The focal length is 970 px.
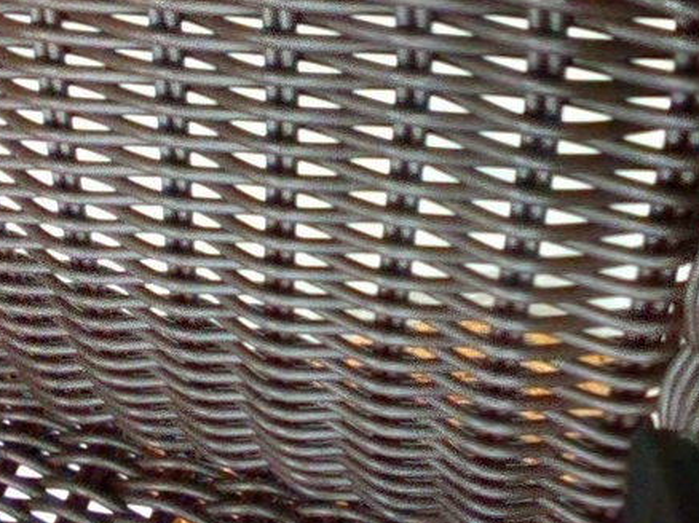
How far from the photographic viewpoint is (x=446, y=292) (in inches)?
7.90

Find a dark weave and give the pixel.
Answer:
(297, 163)

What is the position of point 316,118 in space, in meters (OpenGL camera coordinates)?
(-0.006, 0.028, -0.187)

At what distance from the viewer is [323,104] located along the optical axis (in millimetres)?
187

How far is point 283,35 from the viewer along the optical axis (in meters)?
0.182

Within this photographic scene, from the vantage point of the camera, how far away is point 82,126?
0.215 m

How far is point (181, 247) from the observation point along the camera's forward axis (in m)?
0.219

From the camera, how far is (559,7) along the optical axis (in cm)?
16.4

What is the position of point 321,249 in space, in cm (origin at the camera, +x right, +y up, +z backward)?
(-0.6, 0.3, -20.5)

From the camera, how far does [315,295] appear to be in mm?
208

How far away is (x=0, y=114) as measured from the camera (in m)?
0.221
